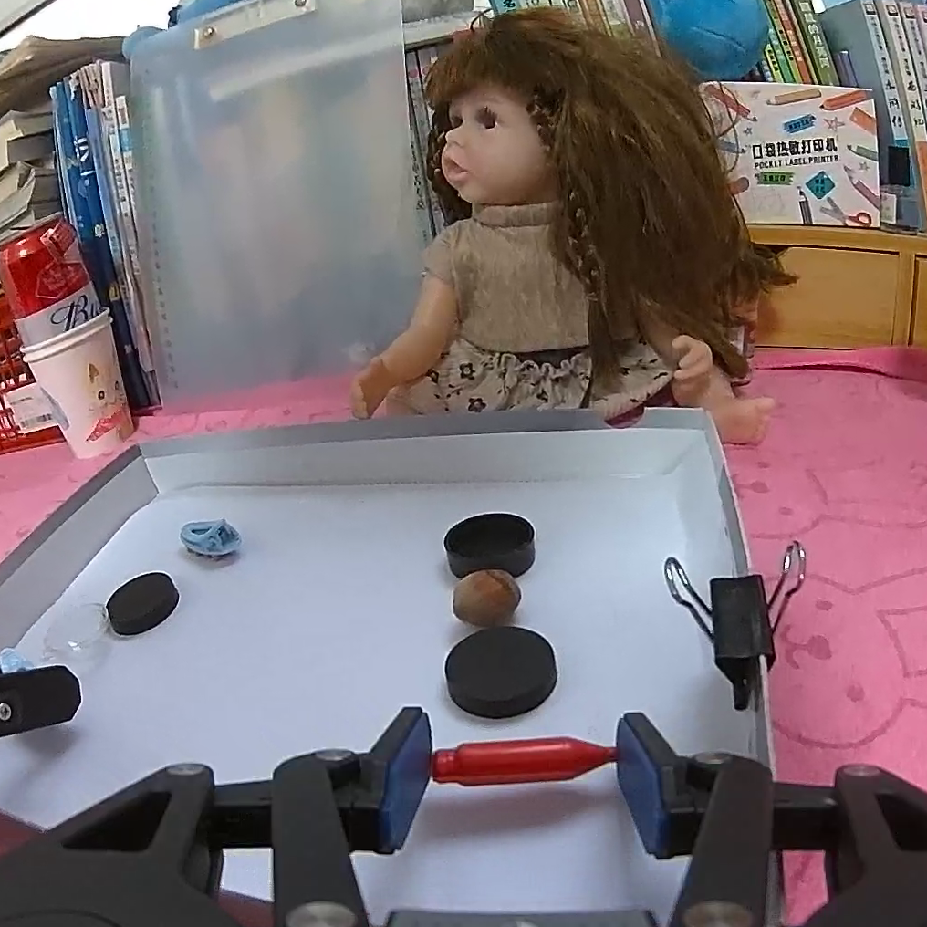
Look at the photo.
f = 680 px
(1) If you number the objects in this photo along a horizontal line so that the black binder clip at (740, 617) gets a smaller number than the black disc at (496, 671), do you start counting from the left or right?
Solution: right
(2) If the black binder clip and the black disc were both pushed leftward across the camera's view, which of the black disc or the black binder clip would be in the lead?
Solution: the black disc
